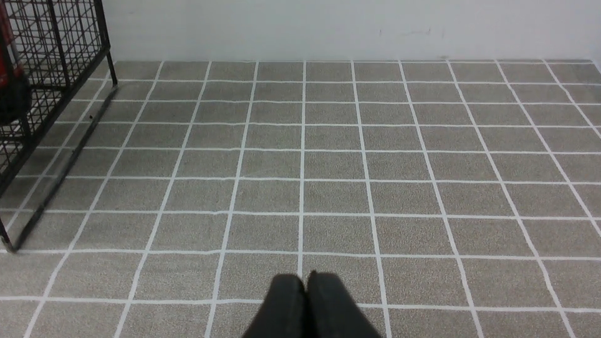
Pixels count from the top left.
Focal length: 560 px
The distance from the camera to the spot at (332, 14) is 577mm.
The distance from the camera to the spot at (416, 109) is 514mm.
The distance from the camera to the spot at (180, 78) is 570mm.
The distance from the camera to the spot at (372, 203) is 400mm.
